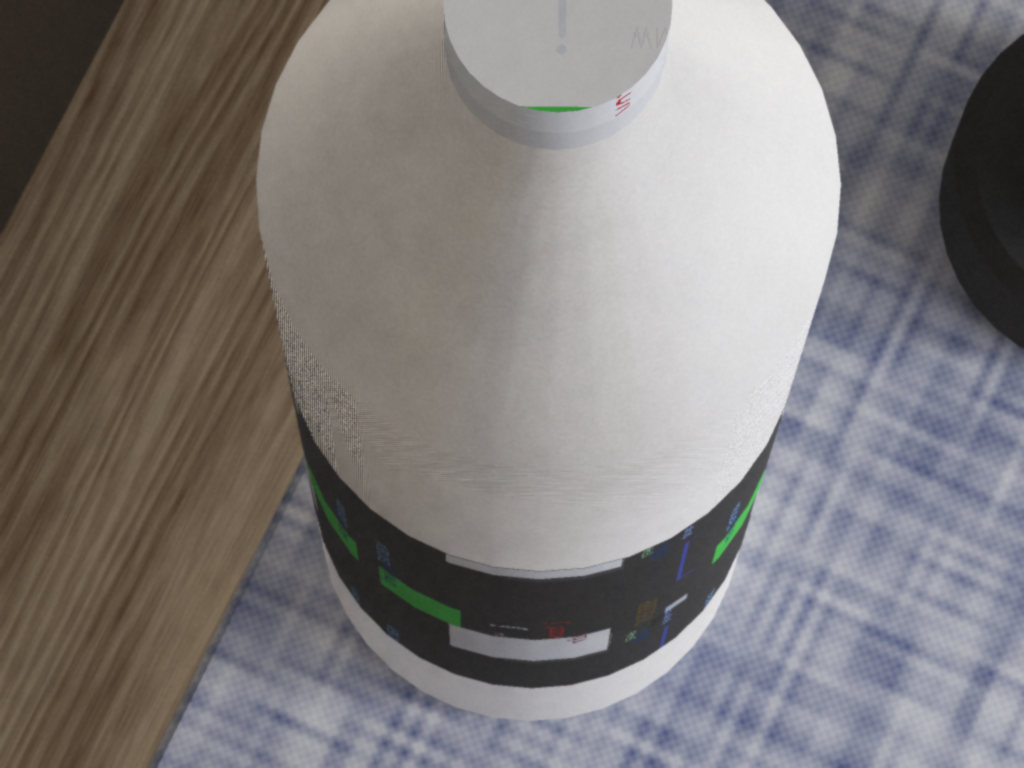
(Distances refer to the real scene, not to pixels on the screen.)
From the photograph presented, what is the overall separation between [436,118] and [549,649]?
0.20 meters

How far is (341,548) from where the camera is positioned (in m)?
0.72

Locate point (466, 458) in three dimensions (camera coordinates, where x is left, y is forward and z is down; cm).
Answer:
(0.7, 57.1, 1.1)

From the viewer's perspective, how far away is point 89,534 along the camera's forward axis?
142.3cm

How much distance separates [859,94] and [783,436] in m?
0.08

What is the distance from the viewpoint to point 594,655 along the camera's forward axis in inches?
28.68

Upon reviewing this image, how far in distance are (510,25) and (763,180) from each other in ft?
0.22

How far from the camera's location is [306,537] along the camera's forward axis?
2.633ft

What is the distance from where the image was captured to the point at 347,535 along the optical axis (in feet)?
2.28

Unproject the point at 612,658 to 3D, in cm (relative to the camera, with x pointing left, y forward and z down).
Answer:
(-1.9, 73.7, 5.3)

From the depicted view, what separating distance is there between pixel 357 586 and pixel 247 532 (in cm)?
69.0

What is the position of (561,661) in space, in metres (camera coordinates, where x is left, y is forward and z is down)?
(-0.009, 0.728, 0.053)

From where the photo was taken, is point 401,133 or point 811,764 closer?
point 401,133

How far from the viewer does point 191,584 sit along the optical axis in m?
1.42

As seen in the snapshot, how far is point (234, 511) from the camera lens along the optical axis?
4.677 feet

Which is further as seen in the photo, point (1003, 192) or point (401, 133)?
point (1003, 192)

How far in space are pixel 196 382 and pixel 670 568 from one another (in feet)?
2.56

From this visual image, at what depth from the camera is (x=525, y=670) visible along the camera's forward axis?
0.74 meters

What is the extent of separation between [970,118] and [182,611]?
0.68 metres

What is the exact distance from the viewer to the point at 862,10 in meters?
0.83
